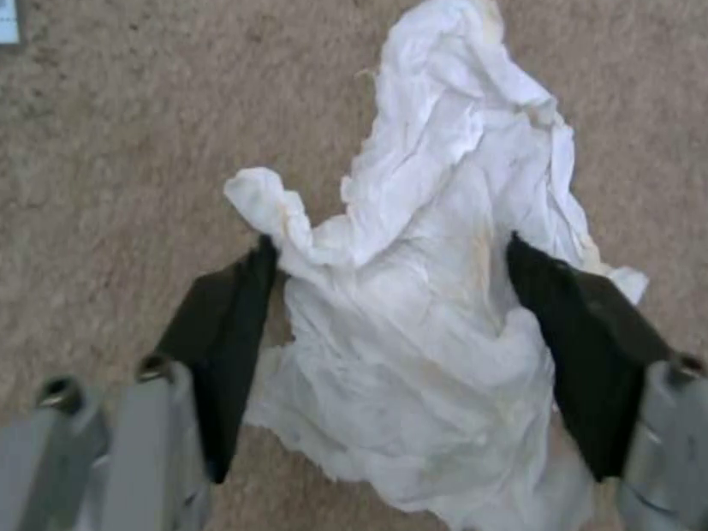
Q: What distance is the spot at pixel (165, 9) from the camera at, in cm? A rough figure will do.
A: roughly 14 centimetres
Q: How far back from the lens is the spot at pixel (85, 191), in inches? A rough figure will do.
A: roughly 5 inches
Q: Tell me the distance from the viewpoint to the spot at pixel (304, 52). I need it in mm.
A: roughly 136 millimetres
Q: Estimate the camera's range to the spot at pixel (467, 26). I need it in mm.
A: roughly 125 millimetres
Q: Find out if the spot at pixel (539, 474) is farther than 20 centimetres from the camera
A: no
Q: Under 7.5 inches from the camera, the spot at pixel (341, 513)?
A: yes
